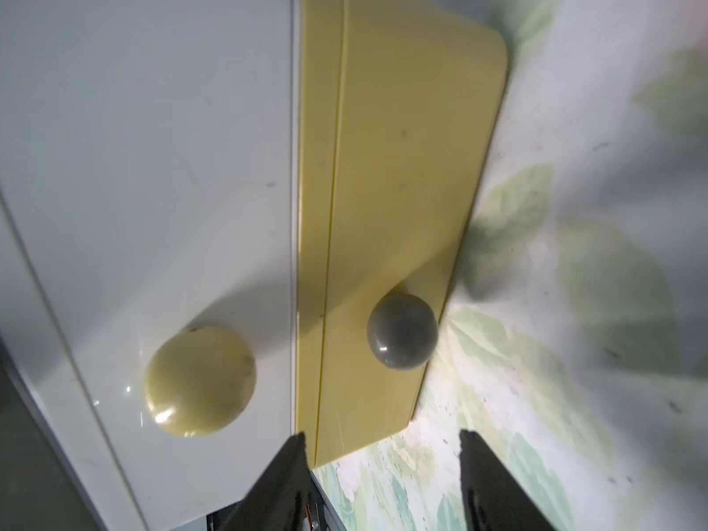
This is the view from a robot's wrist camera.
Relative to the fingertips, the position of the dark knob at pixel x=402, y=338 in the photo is higher.
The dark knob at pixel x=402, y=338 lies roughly 35 mm from the fingertips.
